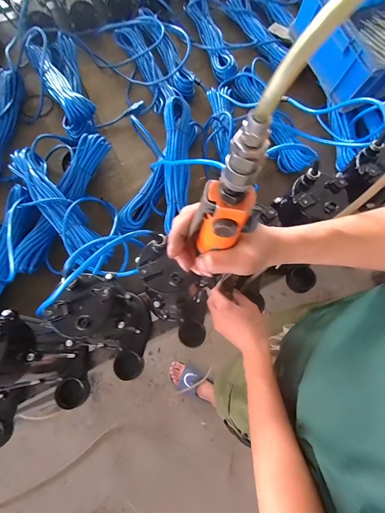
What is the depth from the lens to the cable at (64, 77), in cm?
71.1
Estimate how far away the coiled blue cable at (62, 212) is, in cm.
59.3
